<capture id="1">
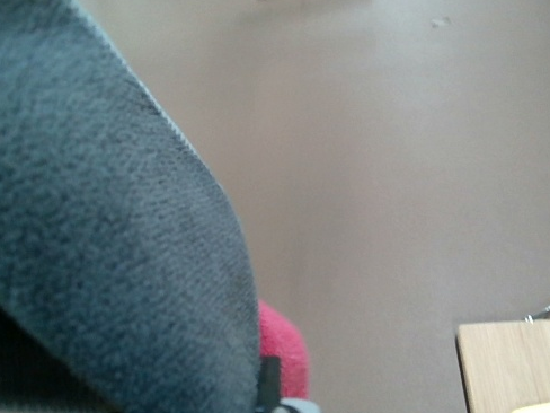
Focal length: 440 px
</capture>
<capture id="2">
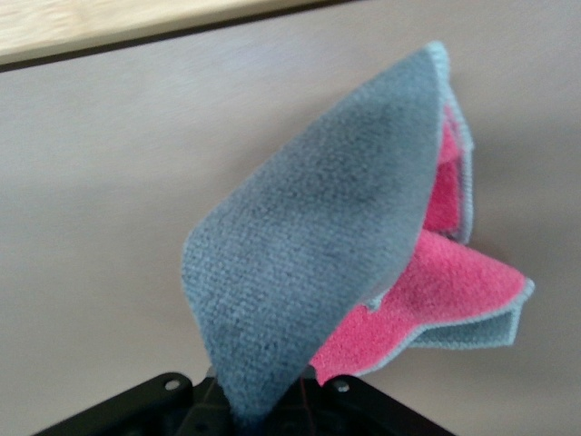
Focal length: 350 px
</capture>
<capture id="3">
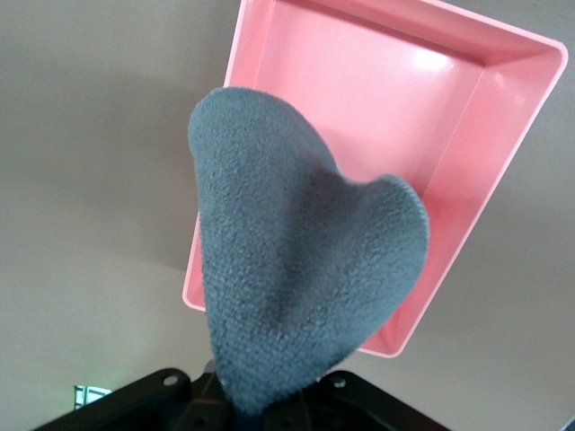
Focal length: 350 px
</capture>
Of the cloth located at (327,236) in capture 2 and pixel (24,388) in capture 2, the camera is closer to the cloth located at (327,236) in capture 2.
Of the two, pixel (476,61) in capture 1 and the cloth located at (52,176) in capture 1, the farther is pixel (476,61) in capture 1.
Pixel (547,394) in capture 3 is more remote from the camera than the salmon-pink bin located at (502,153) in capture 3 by 226 mm.
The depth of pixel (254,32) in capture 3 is 308 mm.
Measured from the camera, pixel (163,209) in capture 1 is 105 mm away.
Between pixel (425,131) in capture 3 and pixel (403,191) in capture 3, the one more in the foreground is pixel (403,191) in capture 3.
